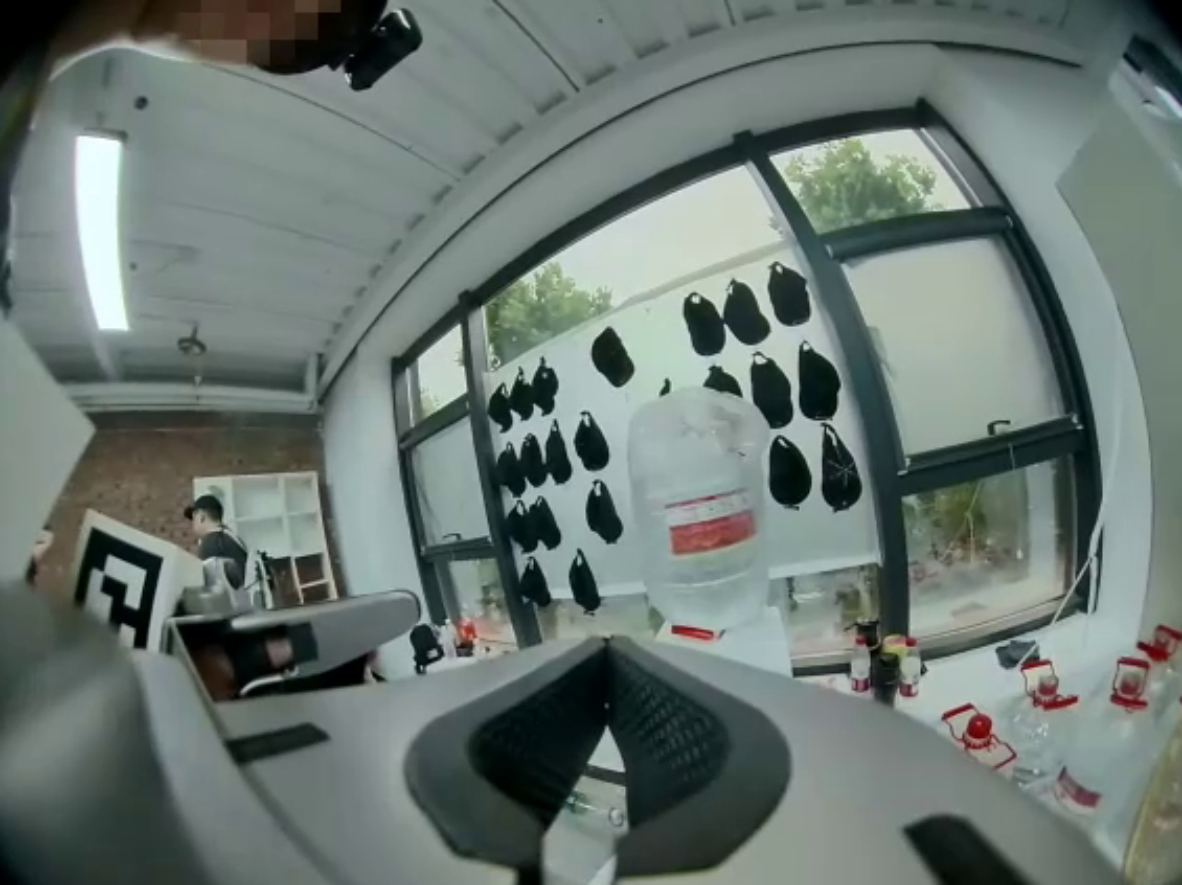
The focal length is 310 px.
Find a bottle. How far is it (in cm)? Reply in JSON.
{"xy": [695, 442], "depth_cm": 55.4}
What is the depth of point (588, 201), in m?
1.20
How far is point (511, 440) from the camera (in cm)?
158.4
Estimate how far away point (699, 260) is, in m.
1.10
